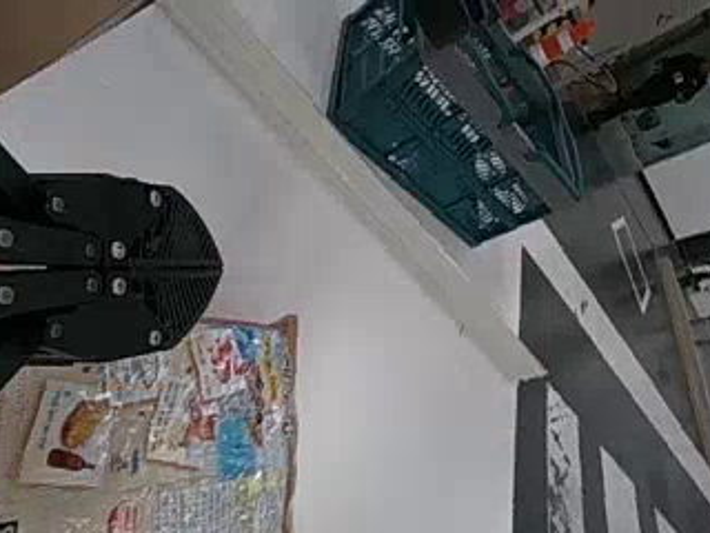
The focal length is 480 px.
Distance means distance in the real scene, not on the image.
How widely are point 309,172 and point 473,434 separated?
1.103 ft

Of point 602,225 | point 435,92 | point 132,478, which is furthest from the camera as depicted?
point 602,225

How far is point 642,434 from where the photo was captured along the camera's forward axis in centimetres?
373.0

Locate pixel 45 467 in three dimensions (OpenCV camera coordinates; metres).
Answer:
(-0.150, 0.097, 0.235)

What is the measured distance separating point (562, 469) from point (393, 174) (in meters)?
2.415

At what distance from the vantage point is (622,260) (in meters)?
5.388

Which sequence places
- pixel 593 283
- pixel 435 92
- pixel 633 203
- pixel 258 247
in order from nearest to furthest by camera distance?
1. pixel 258 247
2. pixel 435 92
3. pixel 593 283
4. pixel 633 203

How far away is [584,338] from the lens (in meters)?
3.385

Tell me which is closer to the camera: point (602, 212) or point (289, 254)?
point (289, 254)

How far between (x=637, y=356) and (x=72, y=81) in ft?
16.673

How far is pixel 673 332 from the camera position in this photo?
6426 mm

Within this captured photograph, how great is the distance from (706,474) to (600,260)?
2753 millimetres

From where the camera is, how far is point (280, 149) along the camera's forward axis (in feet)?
1.465

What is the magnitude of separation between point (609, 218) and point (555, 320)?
10.398 ft

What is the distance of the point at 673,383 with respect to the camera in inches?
208.68

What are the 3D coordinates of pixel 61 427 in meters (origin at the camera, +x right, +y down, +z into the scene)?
(-0.148, 0.081, 0.244)

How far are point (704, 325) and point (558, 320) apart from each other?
19.154 ft

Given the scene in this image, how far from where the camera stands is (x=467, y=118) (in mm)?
485

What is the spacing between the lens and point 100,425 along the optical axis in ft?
0.841

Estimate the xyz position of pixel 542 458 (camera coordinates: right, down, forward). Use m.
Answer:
(0.909, 0.930, 2.309)

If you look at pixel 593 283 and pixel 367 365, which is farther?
pixel 593 283

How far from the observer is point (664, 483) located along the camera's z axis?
3.747 metres

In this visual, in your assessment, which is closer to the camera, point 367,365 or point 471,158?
point 367,365
